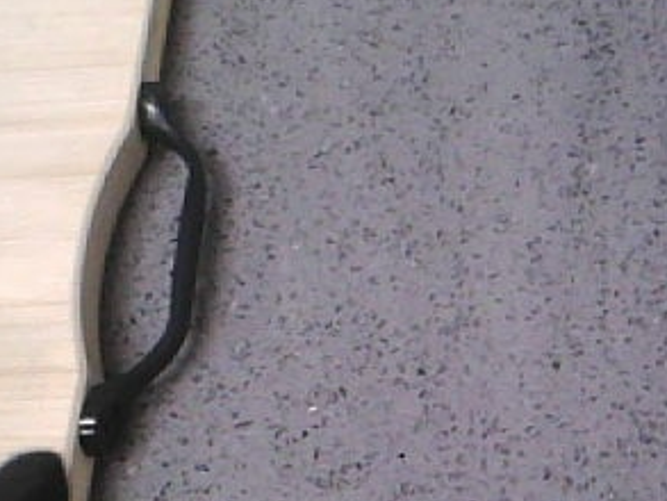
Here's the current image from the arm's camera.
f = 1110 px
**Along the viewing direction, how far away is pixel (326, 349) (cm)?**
29.8

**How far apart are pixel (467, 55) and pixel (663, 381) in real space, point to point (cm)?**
12.3

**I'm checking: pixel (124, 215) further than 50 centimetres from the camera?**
No.

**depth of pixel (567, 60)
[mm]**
338

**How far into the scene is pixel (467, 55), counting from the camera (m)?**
0.344

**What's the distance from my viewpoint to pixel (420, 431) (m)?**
0.281

